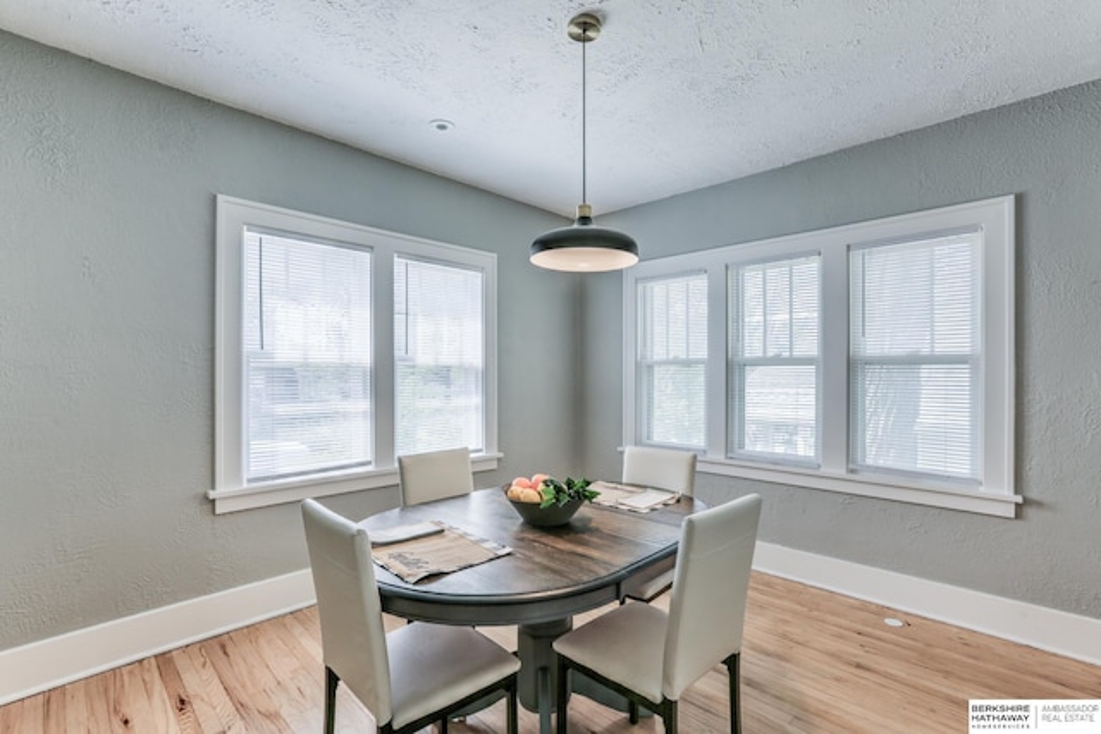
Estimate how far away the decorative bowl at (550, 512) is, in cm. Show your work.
Edges: (508, 501), (584, 503)
Real size ~ 29.0 cm
Size in the image = sqrt((584 - 508)**2 + (503 - 501)**2) = 76 px
Focal length ~ 520 px
Distance = focal length * real size / size in the image = 520 * 29.0 / 76 = 198.4 cm
